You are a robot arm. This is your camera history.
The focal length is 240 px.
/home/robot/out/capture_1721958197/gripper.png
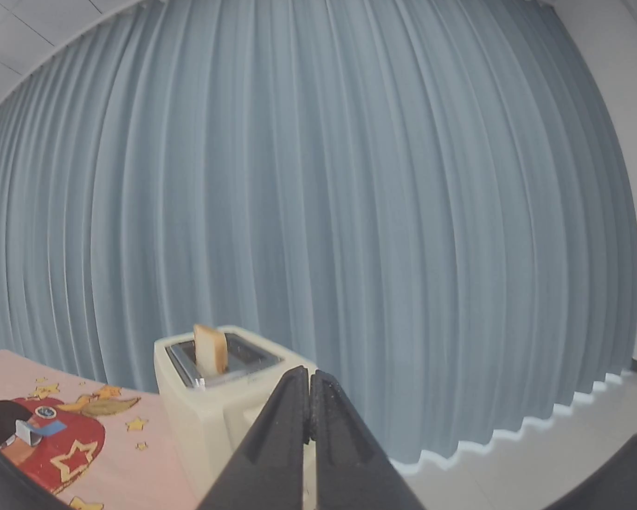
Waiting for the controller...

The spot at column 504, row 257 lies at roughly 791 millimeters from the camera.
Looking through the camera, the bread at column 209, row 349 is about 201 millimeters away.
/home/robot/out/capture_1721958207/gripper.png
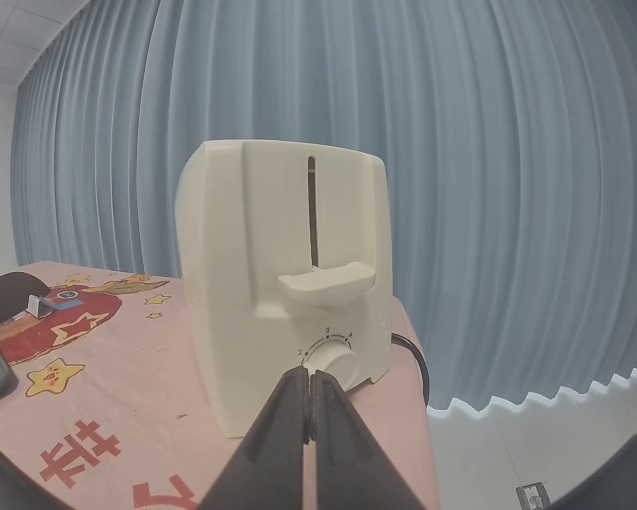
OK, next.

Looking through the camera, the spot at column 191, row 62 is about 812 millimeters away.
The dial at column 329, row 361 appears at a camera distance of 117 millimeters.
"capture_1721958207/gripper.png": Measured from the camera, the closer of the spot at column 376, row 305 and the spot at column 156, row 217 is the spot at column 376, row 305.
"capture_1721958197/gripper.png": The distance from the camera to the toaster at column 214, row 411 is 139 millimeters.
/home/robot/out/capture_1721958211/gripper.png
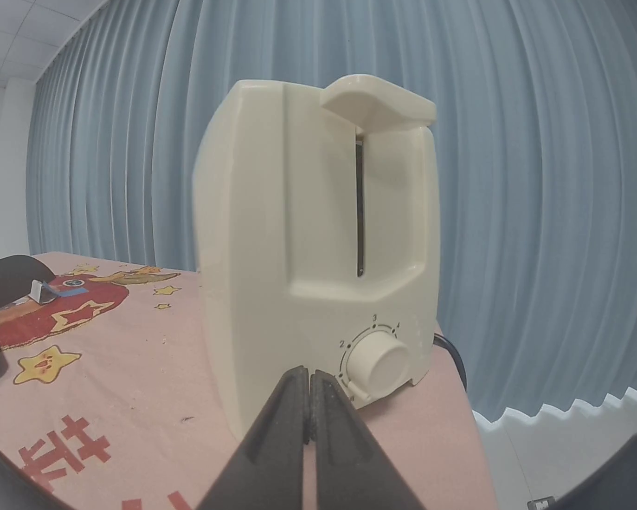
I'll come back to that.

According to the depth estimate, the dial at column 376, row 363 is 91 millimeters from the camera.
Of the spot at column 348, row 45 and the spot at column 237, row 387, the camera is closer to the spot at column 237, row 387.
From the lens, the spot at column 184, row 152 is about 907 millimeters away.
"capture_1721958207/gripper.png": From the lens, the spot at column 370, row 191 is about 137 millimeters away.
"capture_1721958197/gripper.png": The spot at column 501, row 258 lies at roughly 792 millimeters from the camera.
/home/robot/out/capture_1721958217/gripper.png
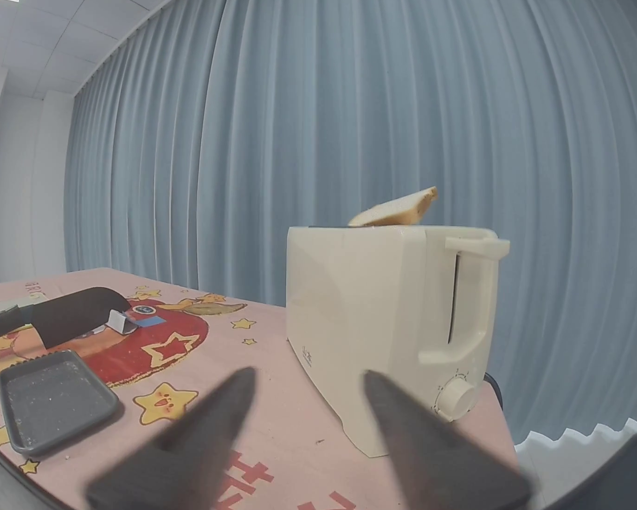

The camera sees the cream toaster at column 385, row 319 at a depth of 135 millimeters.
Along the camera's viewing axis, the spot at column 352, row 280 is 160 millimeters out.
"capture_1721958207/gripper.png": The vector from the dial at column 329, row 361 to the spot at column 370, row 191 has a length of 97 millimeters.
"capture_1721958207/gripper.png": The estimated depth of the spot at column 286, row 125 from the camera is 776 millimeters.
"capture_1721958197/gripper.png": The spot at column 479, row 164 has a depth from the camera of 781 millimeters.
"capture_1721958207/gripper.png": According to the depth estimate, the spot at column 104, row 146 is 998 millimeters from the camera.
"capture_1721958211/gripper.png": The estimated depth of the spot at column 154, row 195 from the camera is 982 millimeters.
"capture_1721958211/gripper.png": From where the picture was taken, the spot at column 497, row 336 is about 735 millimeters away.
